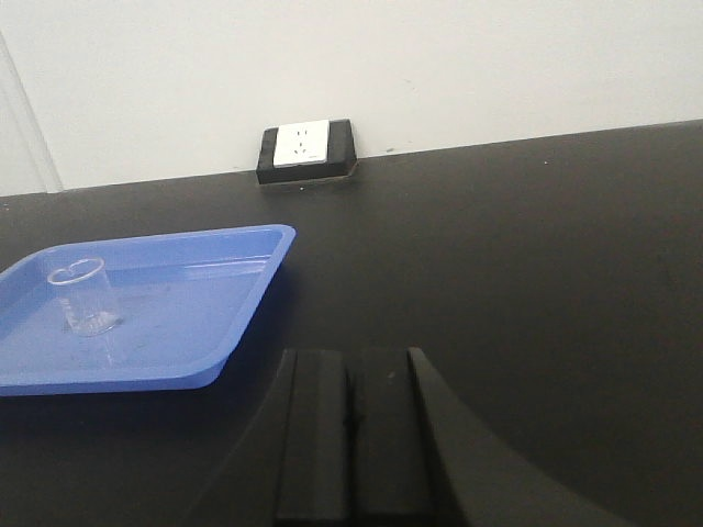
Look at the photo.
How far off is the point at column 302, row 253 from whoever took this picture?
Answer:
22.6 inches
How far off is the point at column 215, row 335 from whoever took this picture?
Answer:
18.0 inches
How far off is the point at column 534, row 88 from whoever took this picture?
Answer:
32.3 inches
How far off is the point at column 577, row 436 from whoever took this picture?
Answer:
12.0 inches
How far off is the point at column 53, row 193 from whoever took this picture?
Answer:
40.3 inches
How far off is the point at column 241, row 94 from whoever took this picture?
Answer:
35.8 inches
